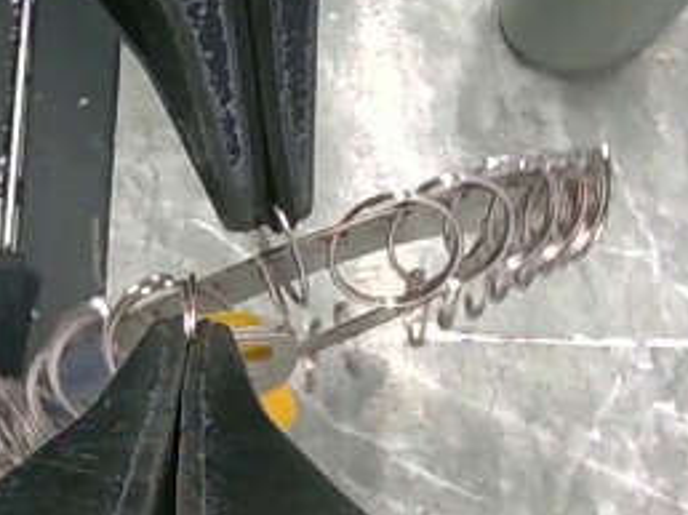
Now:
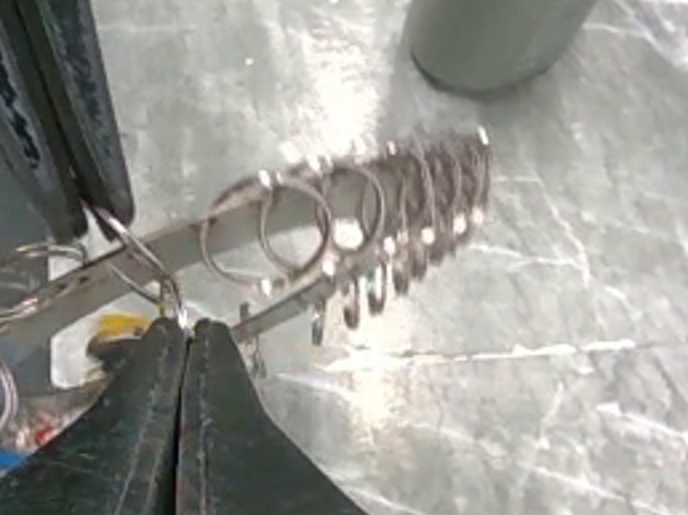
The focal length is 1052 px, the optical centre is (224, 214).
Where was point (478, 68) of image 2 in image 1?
[570, 47]
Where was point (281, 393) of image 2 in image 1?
[338, 359]
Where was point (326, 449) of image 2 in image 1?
[376, 417]
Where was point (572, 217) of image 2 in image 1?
[647, 209]
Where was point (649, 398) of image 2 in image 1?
out of view
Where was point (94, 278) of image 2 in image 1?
moved
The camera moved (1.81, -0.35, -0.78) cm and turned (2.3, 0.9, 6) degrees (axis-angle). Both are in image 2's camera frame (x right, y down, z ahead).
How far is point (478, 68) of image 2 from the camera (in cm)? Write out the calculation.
Same point in image 1: (570, 47)
Lens distortion: small
With the camera's turn undone = (570, 47) rotated by (-2.3, -0.9, -6) degrees = (533, 57)
Parallax in x = 533 − 478 = 55 px
Pixels from centre = 533 − 224 = 309 px
Depth = (focal length × move right − pixels from centre × move ahead) / parallax = (1052 × 1.81 − 309 × (-0.78)) / 55 = (1904.12 − (-241.02)) / 55 = 2145.14 / 55 = 39.0 cm
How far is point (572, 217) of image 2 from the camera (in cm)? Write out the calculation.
Same point in image 1: (647, 209)
Lens distortion: small
With the camera's turn undone = (647, 209) rotated by (-2.3, -0.9, -6) degrees = (627, 208)
Parallax in x = 627 − 572 = 55 px
Pixels from centre = 627 − 224 = 403 px
Depth = (focal length × move right − pixels from centre × move ahead) / parallax = (1052 × 1.81 − 403 × (-0.78)) / 55 = (1904.12 − (-314.34)) / 55 = 2218.46 / 55 = 40.3 cm
